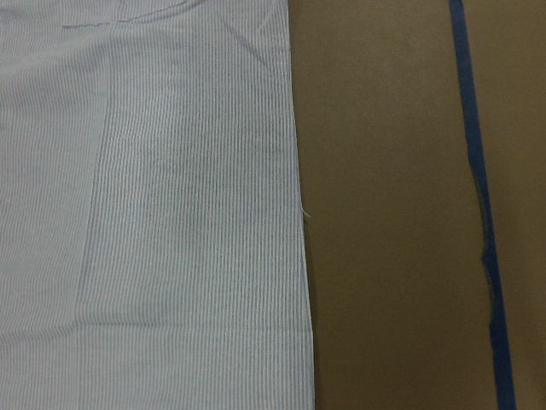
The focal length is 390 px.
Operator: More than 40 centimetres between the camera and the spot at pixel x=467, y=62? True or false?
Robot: false
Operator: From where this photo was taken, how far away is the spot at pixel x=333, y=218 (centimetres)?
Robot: about 26.6 centimetres
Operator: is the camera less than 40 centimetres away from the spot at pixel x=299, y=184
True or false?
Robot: true
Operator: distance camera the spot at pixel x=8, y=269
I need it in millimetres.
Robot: about 288 millimetres
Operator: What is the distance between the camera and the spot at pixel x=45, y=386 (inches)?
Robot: about 10.5 inches
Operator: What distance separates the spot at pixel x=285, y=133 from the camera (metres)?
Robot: about 0.284 metres
